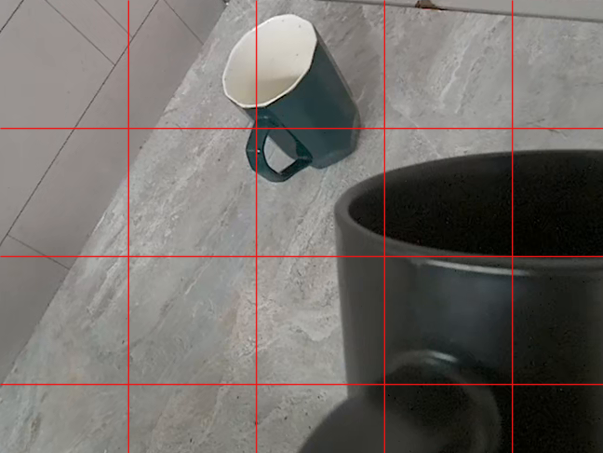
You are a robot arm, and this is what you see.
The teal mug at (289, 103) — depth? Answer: 46.2 centimetres
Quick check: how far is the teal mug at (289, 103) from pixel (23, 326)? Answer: 43.9 centimetres
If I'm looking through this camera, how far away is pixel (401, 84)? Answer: 55.3 centimetres
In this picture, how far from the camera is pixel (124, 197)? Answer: 67.0 centimetres
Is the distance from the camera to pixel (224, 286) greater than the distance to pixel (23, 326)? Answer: no
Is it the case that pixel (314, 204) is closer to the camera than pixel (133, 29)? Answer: yes
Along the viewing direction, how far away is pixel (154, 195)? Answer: 64.8 centimetres
